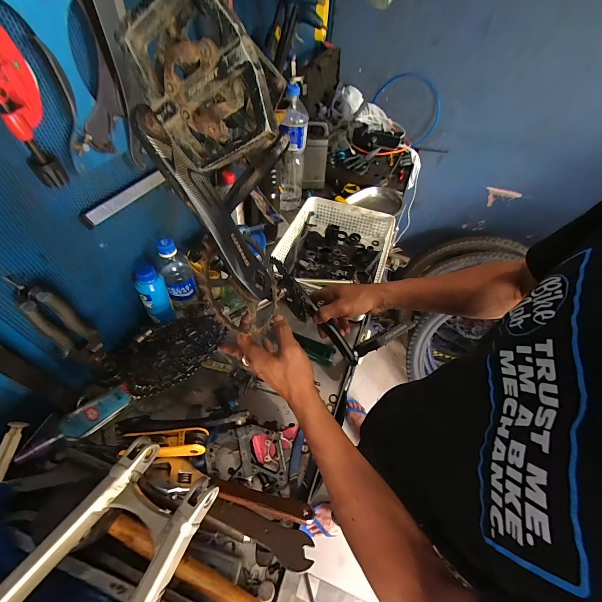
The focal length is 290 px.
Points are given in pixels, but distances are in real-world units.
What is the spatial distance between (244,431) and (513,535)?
14.15 inches

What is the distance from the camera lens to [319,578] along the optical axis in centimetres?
99.7

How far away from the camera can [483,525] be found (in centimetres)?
21.3

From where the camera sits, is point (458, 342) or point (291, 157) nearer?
point (291, 157)

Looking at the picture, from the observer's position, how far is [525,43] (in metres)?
0.865

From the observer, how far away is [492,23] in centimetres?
85.6

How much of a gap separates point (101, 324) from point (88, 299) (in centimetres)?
5.8

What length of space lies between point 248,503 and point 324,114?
3.607 ft

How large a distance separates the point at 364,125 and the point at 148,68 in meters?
1.040

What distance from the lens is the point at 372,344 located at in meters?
0.500

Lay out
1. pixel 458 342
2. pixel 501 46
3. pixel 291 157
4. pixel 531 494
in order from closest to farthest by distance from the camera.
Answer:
pixel 531 494 < pixel 291 157 < pixel 501 46 < pixel 458 342

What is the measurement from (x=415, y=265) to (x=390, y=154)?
55.4 centimetres

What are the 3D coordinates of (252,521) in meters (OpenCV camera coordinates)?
(-0.067, 0.305, 0.394)

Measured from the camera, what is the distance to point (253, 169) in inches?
11.15

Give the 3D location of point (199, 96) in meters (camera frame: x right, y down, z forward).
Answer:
(-0.073, -0.148, 0.220)

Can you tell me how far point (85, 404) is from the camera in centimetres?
49.1

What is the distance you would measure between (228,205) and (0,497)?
416mm

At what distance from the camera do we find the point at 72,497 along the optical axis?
1.317 feet

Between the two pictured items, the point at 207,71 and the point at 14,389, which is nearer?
the point at 207,71

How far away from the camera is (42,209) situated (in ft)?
1.228

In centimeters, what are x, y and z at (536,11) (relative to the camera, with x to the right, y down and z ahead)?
(64.3, -78.7, 81.4)

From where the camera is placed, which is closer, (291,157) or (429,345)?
(291,157)

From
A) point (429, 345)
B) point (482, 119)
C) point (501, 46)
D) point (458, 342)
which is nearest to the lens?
point (501, 46)
